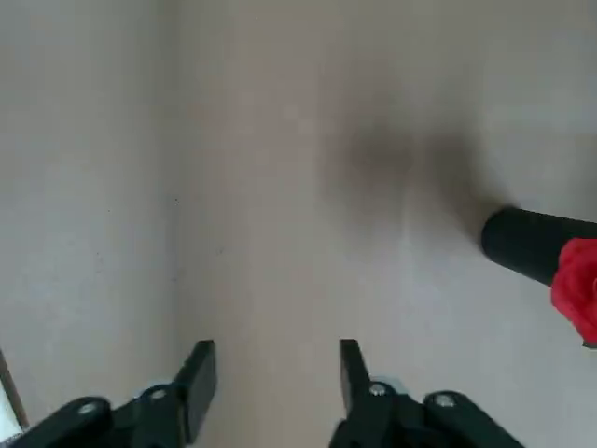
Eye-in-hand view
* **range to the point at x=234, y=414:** 60.0 cm
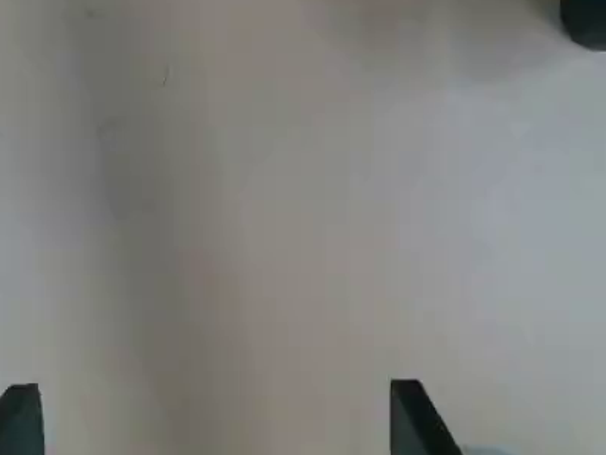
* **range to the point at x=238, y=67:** 59.0 cm
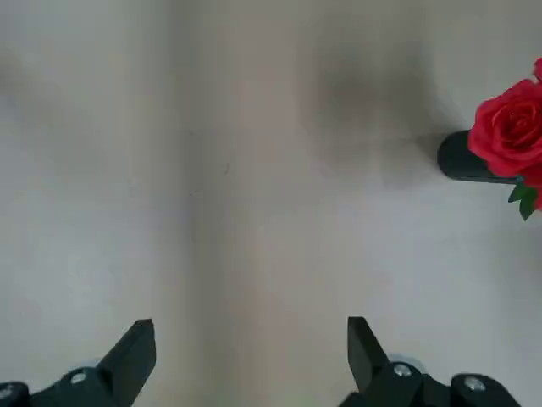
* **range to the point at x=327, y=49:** 60.9 cm
